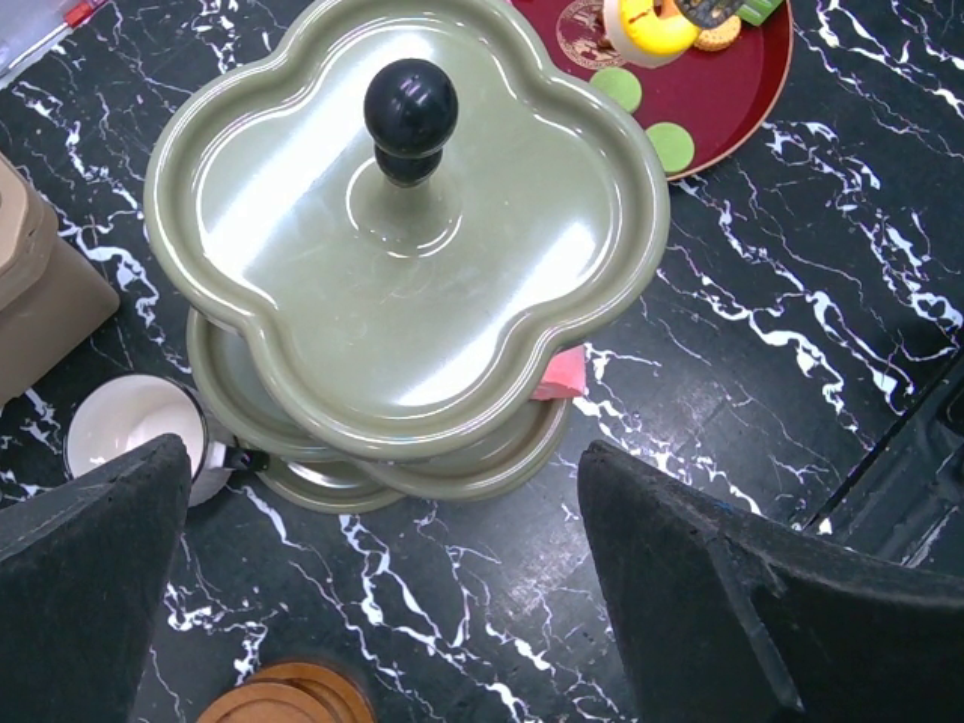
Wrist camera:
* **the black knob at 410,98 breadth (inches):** 1.1
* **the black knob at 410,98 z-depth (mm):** 191
